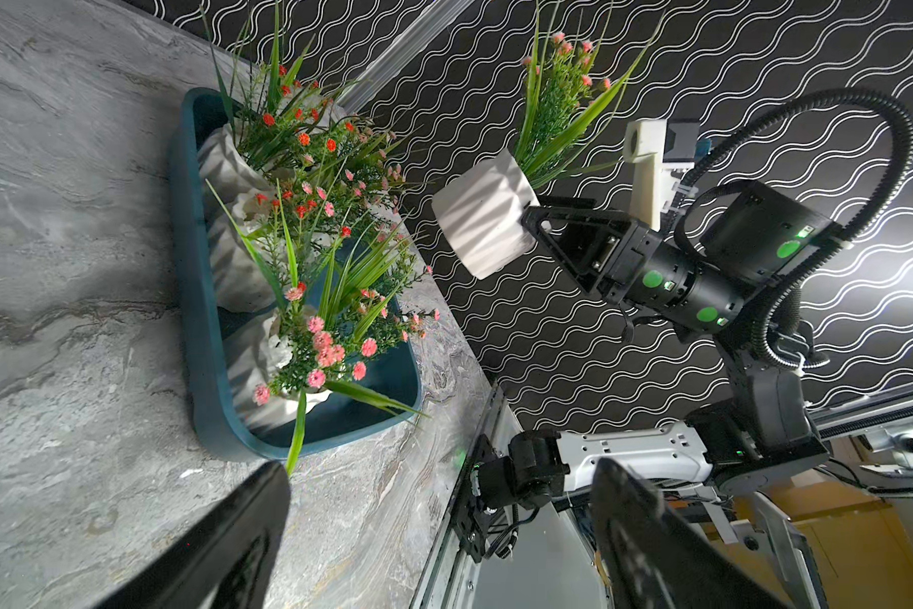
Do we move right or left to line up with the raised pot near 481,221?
right
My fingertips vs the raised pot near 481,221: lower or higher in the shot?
lower
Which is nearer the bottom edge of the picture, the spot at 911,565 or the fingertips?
the spot at 911,565
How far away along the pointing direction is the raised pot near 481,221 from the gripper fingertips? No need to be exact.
about 9 in
